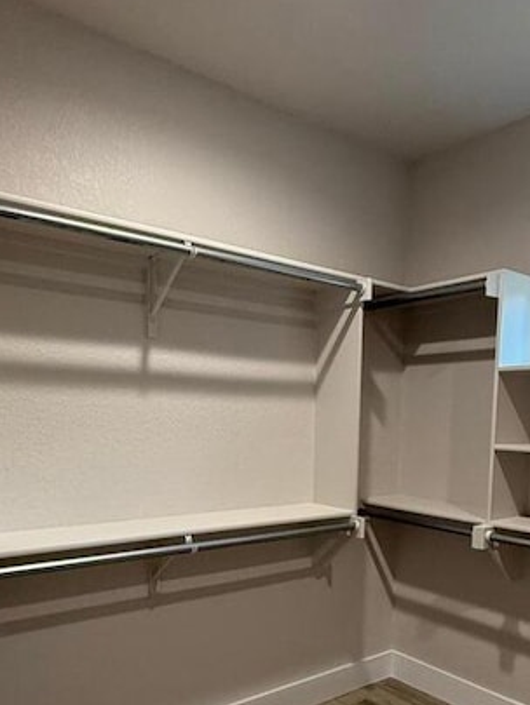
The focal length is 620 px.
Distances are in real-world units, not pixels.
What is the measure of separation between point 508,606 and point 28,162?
2611 mm

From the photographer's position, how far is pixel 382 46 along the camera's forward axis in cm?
247

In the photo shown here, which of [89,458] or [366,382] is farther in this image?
[366,382]

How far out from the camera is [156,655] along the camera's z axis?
2.32 metres

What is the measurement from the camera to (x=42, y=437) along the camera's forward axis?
2209 mm

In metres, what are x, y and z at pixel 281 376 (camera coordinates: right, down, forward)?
(0.08, 0.14, 2.84)

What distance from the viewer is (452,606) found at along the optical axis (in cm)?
283

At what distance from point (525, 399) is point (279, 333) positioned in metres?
1.12

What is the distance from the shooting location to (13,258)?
2.23m

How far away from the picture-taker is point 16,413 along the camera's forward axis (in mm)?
2170

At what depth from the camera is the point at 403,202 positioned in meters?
3.40

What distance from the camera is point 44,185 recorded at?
2.32 m

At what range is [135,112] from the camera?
8.34 ft

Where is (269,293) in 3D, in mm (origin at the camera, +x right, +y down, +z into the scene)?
(29, -222, 2815)

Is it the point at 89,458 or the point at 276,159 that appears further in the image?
the point at 276,159

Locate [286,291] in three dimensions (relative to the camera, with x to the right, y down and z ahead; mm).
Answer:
(108, -235, 2873)

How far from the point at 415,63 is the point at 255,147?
2.32 ft

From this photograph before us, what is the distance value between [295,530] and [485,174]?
187 cm

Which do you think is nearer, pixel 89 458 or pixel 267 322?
pixel 89 458

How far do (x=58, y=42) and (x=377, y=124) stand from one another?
4.49 ft

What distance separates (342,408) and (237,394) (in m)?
0.48
